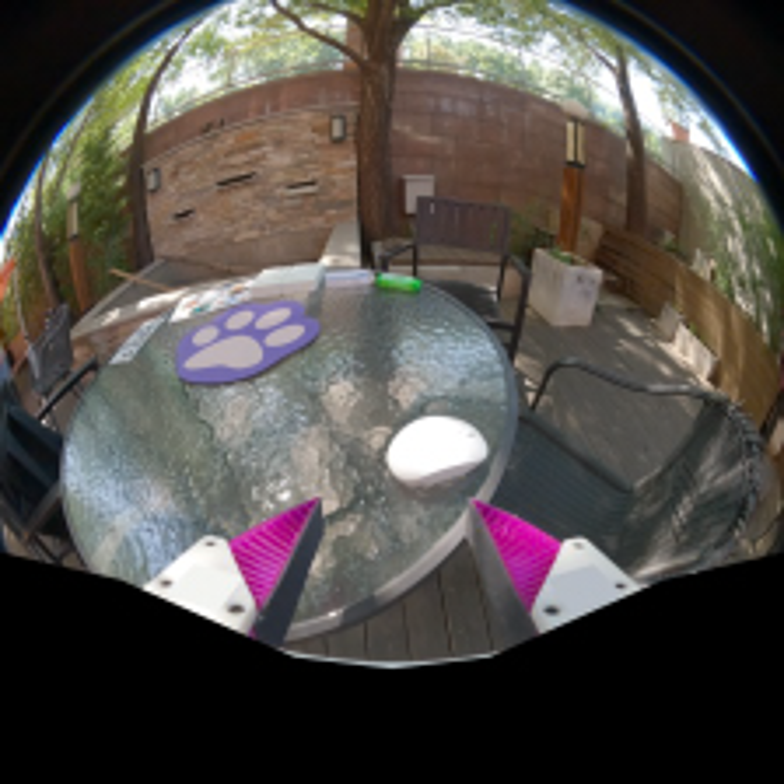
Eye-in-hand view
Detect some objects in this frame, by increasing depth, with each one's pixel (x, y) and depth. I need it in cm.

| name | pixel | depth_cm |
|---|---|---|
| white computer mouse | [432, 449] | 26.6 |
| purple paw mat | [250, 337] | 46.6 |
| green bottle | [390, 281] | 60.6 |
| black metal chair | [456, 229] | 134.6 |
| wooden lamp post | [572, 187] | 183.1 |
| white planter box | [565, 295] | 192.9 |

